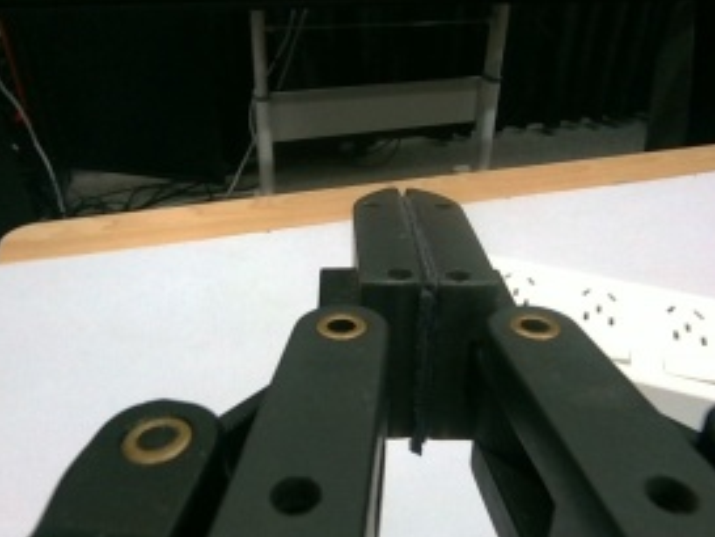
Prompt: Determine whether the strip at (711,344) is located at a distance greater than 20 centimeters from the camera. If something is missing from the image, reply "none".
Response: yes

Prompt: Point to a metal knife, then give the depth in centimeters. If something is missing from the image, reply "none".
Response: none

